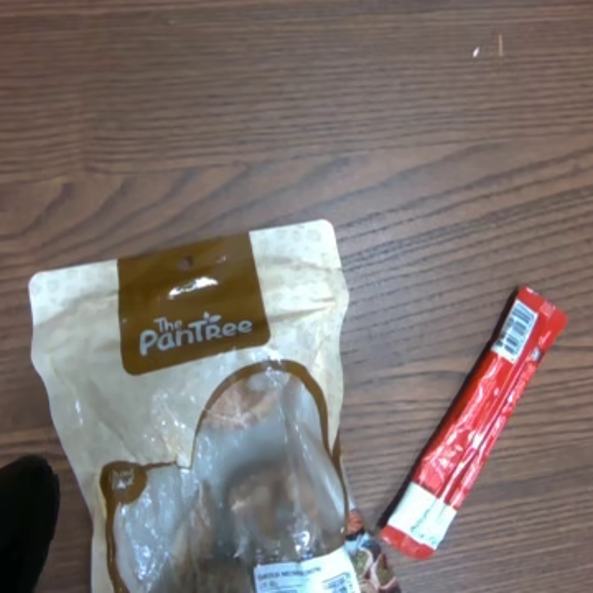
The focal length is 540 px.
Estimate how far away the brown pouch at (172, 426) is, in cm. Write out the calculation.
Actual size ≈ 13.8 cm
Edges: (65, 448), (341, 394)
Size in pixels = sqrt((341 - 65)^2 + (448 - 394)^2) = 281 px
Distance from the camera = focal length * actual size / size in pixels = 540 * 13.8 / 281 = 26.5 cm
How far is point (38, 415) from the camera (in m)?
0.266
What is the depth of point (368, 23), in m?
0.308
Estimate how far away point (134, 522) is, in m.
0.255
